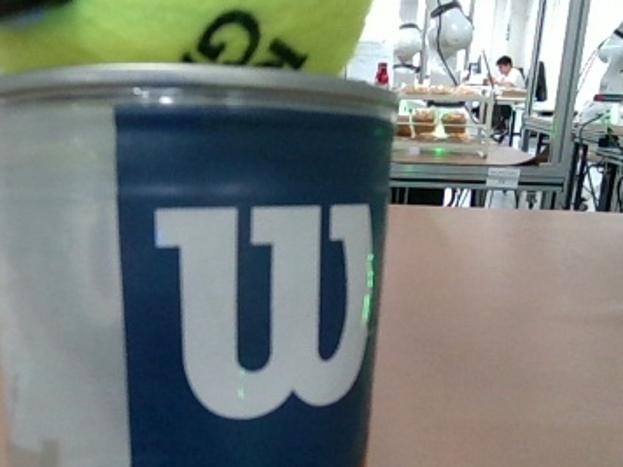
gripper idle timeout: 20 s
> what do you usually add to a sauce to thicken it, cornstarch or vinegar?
cornstarch
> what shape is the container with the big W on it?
cylindrical
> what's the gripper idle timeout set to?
The gripper idle timeout is 20 s.
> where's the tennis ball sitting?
It's on top of the can with the W logo.
> Between the spot at (191, 191) and the can seen at (200, 389), what's the distance? Answer in a sentence.
Between the spot at (191, 191) and the can seen at (200, 389), the distance is 0.022 m.
> please estimate depth for the spot at (119, 90)
Answer in a sentence.
In this image, the depth of the spot at (119, 90) is roughly 0.069 m.
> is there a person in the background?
Yes, someone is sitting in the background.
> How far off is the spot at (119, 345) from whoever took this picture? Answer in a sentence.
From the viewpoint of this photo, the spot at (119, 345) is 0.074 m away.
